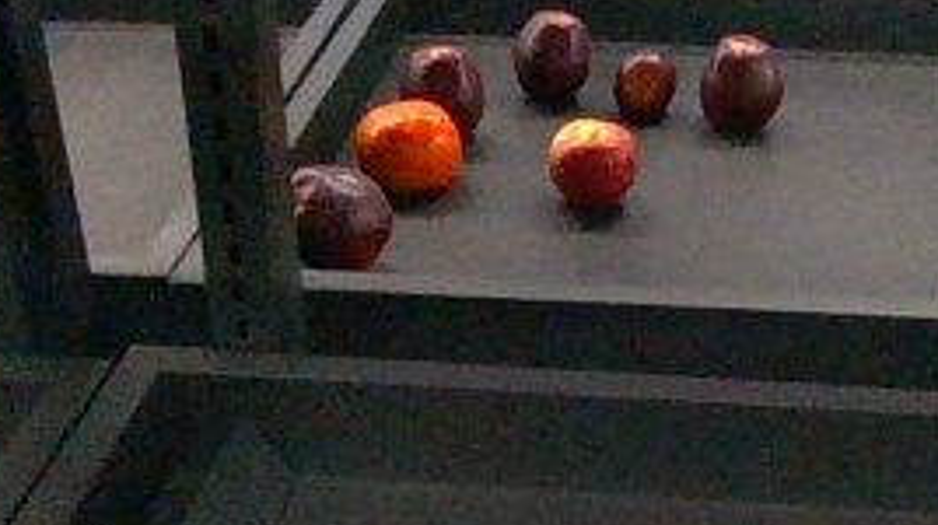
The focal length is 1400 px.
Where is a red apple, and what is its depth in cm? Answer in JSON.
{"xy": [593, 155], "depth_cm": 118.8}
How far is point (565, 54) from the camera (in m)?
1.422
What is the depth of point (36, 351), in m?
0.840
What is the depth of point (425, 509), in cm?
81.0
